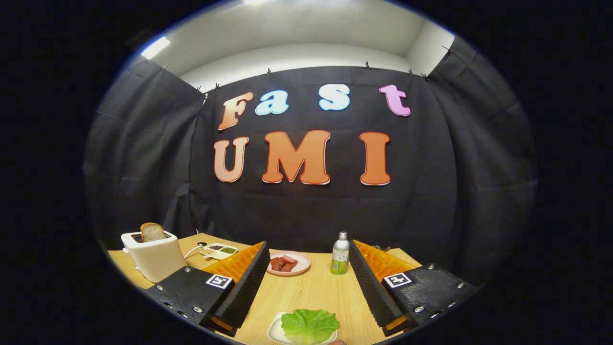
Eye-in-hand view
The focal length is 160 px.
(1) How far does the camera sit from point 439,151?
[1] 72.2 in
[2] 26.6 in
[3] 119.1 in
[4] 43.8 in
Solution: 2
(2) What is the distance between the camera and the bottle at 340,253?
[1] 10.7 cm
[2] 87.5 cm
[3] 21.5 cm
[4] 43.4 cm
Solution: 4
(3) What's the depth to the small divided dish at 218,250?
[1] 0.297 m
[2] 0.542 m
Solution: 2
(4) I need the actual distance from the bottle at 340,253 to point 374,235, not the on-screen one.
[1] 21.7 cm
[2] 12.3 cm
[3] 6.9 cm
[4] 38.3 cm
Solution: 4
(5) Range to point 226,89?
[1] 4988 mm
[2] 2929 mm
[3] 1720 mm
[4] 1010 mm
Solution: 4
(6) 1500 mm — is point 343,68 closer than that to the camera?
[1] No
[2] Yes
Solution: 2
